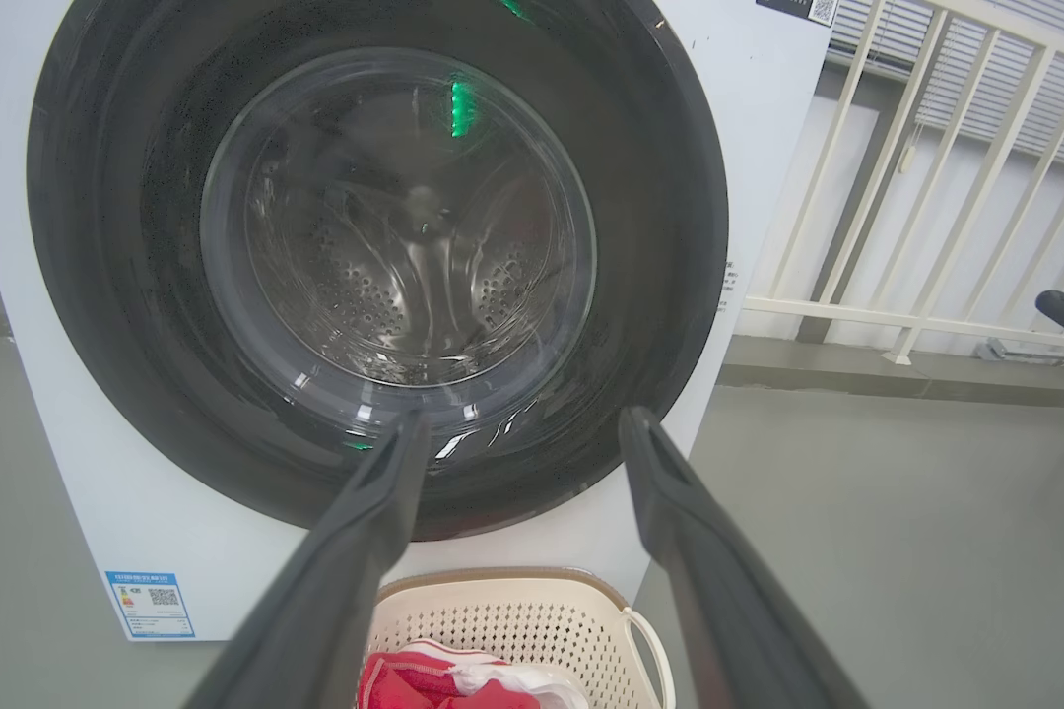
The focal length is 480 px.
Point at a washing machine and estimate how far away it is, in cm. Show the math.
Pixel: (353, 210)
Edge pixels: (10, 320), (734, 320)
Span in the image = 734 - 10 = 724 px
Actual span ≈ 59.9 cm
Depth = focal length · actual span / span in the image = 480 · 59.9 / 724 = 39.7 cm
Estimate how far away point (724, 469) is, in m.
1.061
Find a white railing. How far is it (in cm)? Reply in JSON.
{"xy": [1006, 321], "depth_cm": 172.9}
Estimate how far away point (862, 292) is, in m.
1.726
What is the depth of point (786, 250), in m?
1.480
